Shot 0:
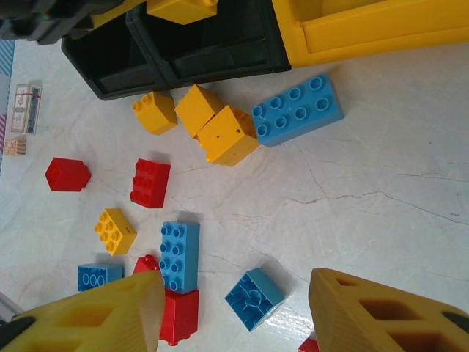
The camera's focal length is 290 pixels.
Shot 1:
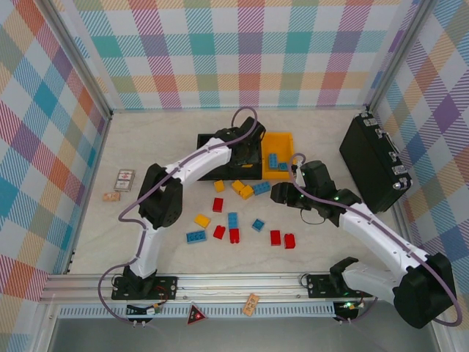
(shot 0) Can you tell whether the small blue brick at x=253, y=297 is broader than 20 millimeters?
yes
